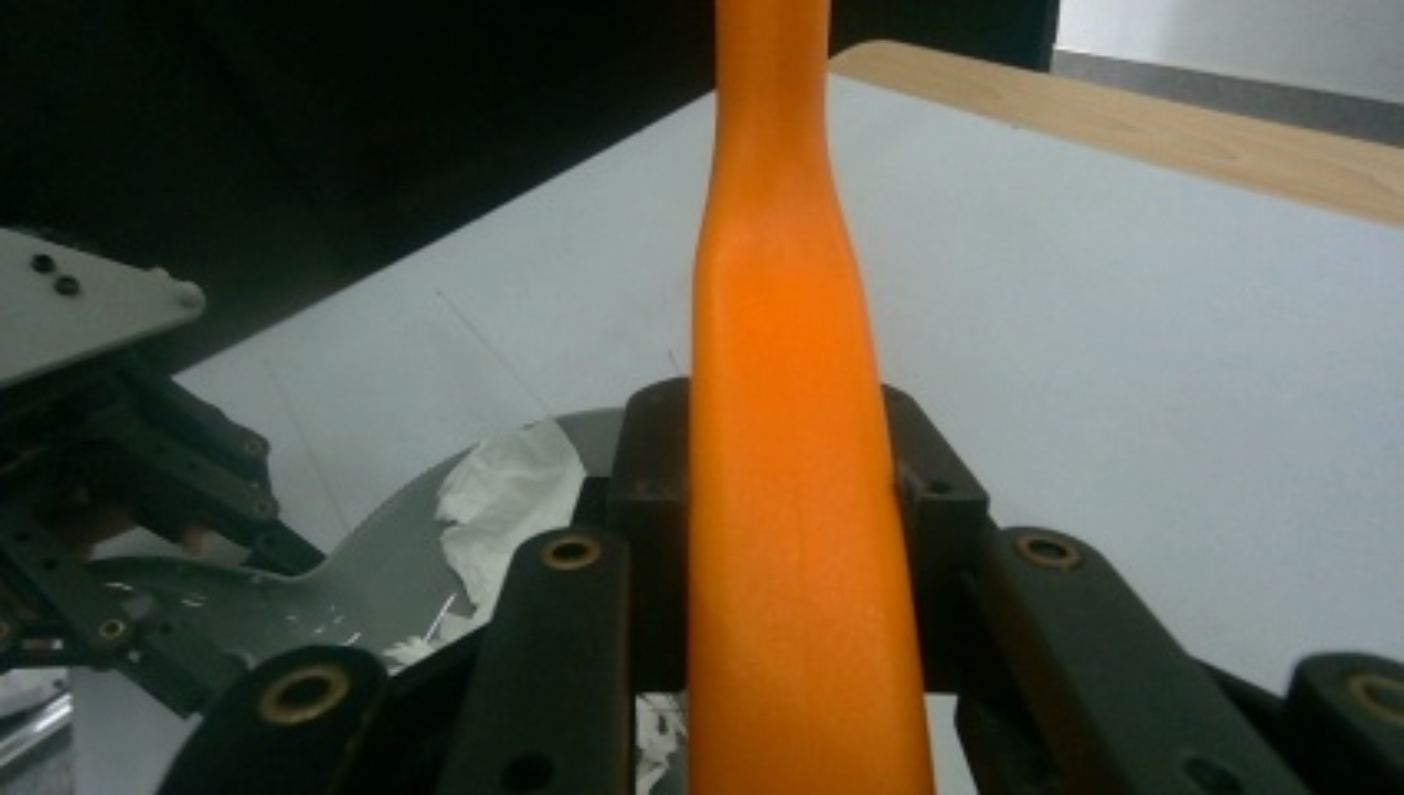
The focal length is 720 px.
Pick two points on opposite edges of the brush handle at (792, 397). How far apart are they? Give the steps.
Physical size ≈ 2.3 cm
Edge pixels: (689, 399), (881, 396)
Size in the image = √((881 - 689)² + (399 - 396)²) = 192 px
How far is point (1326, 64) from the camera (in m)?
1.347
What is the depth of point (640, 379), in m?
0.313
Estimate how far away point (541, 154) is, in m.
1.084
